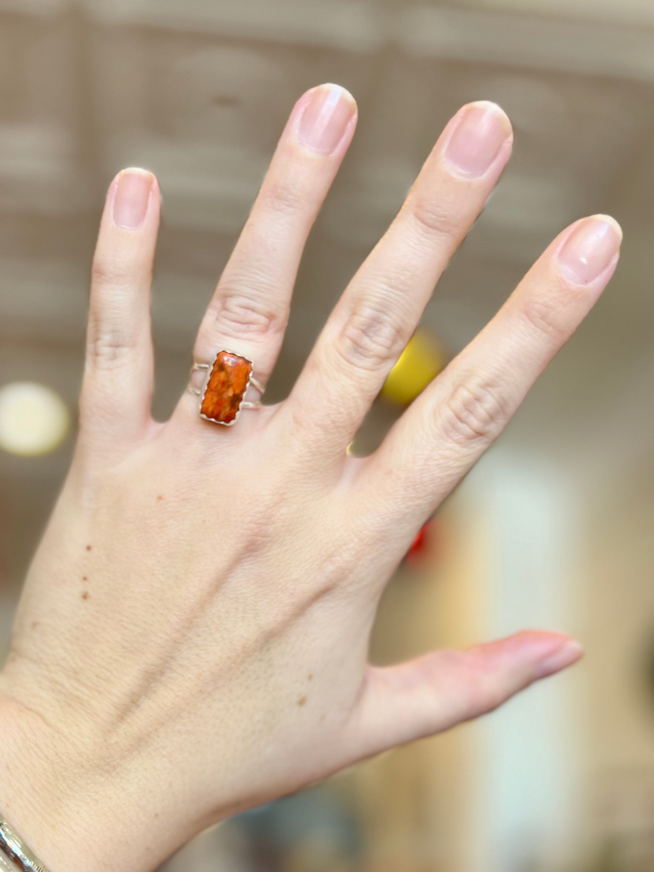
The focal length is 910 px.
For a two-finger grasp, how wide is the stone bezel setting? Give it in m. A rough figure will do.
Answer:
0.01
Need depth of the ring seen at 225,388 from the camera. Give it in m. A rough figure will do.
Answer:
0.18
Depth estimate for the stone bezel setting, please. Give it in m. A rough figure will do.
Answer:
0.19
